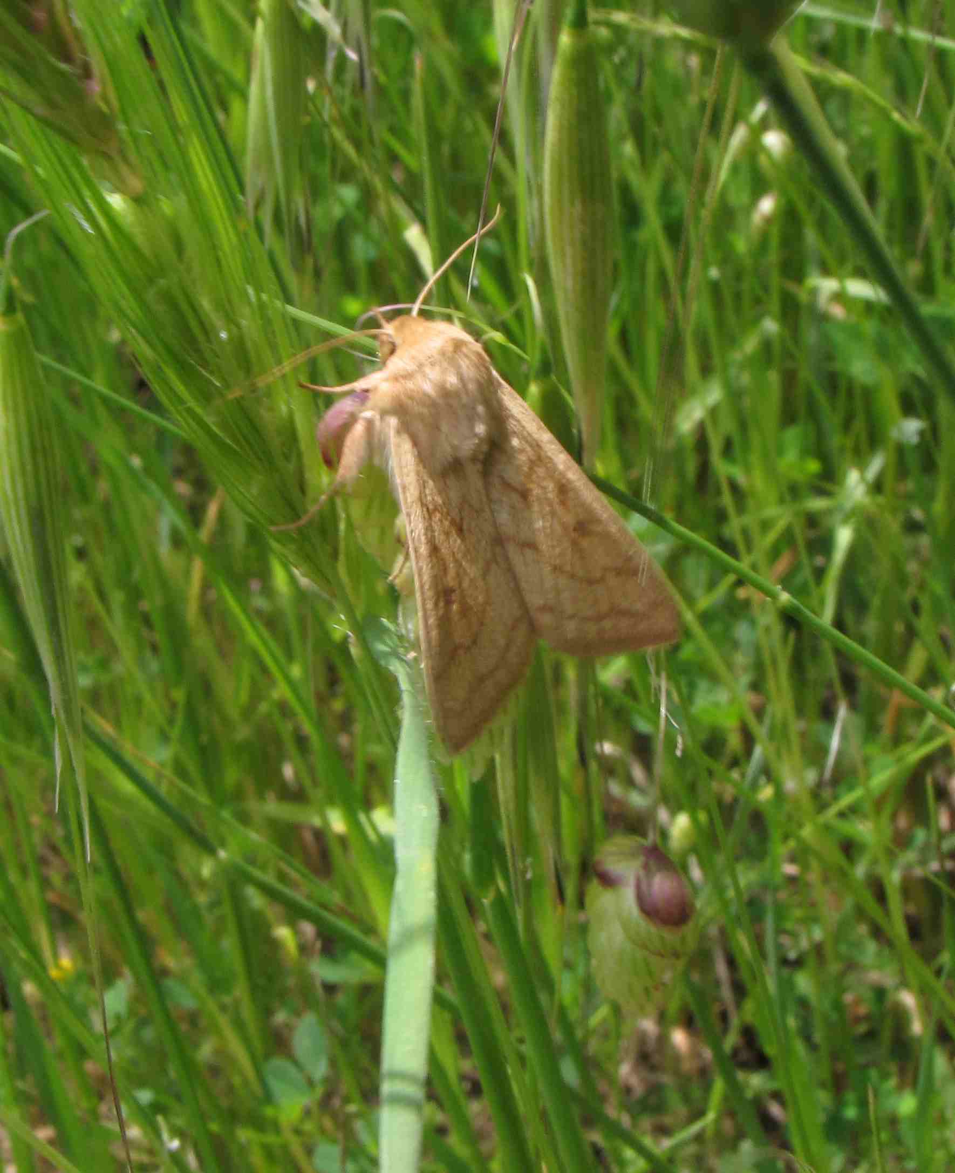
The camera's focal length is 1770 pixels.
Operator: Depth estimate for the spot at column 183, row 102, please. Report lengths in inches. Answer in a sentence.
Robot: The spot at column 183, row 102 lies at roughly 3.1 in from the camera.
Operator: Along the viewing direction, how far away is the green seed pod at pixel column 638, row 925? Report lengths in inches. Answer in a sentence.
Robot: From the lens, the green seed pod at pixel column 638, row 925 is about 3.9 in away.
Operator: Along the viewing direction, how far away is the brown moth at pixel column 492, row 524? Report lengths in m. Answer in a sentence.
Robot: The z-distance from the camera to the brown moth at pixel column 492, row 524 is 0.096 m.
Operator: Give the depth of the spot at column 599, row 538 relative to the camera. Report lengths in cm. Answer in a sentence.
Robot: The camera sees the spot at column 599, row 538 at a depth of 9.4 cm.
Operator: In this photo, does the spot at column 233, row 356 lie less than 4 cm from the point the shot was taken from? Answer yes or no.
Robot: No.
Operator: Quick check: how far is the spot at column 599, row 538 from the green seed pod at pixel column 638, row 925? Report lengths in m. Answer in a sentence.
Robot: distance from the spot at column 599, row 538 to the green seed pod at pixel column 638, row 925 is roughly 0.022 m
